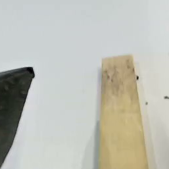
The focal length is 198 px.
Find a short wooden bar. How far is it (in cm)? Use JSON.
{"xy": [124, 150], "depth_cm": 11.4}
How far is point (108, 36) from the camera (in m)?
0.221
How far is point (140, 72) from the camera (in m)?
0.178
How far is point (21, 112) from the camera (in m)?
0.086
